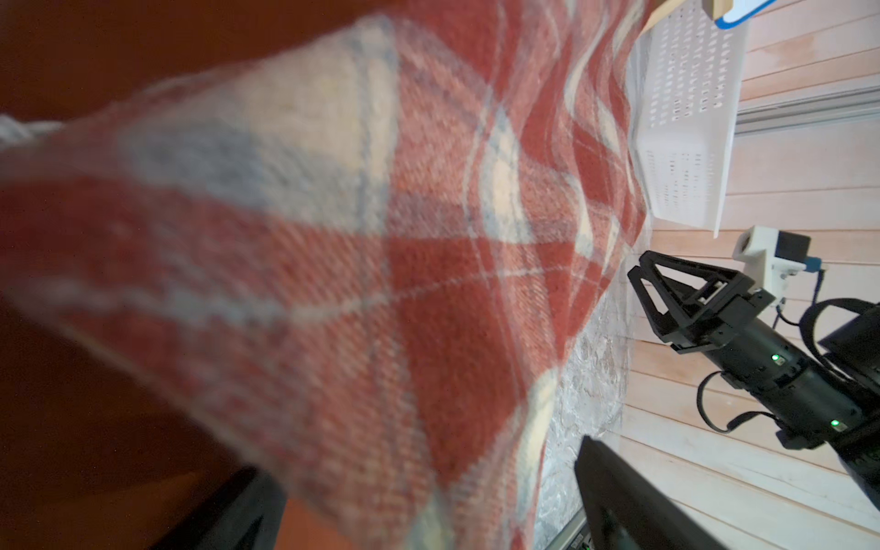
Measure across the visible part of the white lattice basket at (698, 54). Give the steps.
Real size ≈ 11.2 cm
Edge pixels: (641, 108), (735, 121)
Apparent size = sqrt((735 - 641)^2 + (121 - 108)^2) = 95 px
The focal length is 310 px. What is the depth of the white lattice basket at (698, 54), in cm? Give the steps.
Depth = focal length * real size / apparent size = 310 * 11.2 / 95 = 36.5 cm
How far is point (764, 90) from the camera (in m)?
0.571
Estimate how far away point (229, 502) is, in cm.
7.1
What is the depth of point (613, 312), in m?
0.448
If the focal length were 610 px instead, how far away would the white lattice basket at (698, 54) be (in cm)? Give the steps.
Depth = focal length * real size / apparent size = 610 * 11.2 / 95 = 71.9 cm
